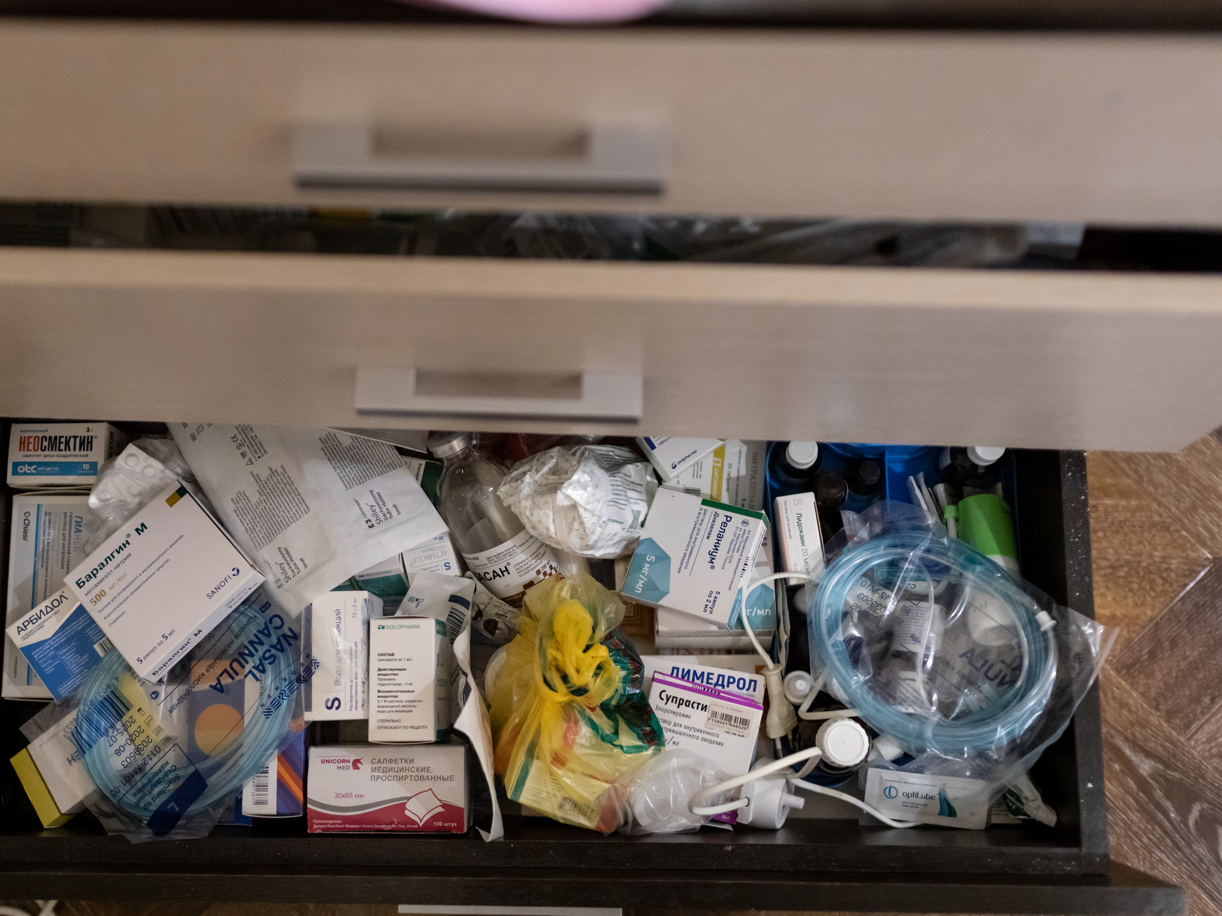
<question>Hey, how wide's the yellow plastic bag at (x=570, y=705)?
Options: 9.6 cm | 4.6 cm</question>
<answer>9.6 cm</answer>
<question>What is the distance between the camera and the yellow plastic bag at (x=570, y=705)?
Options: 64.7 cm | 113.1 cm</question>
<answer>64.7 cm</answer>
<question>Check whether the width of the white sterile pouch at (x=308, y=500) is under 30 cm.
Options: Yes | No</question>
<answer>Yes</answer>
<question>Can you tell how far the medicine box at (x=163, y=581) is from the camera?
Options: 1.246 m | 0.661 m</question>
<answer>0.661 m</answer>
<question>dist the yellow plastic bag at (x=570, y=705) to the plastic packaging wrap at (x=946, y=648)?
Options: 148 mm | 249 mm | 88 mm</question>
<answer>249 mm</answer>
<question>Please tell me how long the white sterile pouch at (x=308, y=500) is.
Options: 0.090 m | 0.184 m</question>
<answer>0.184 m</answer>
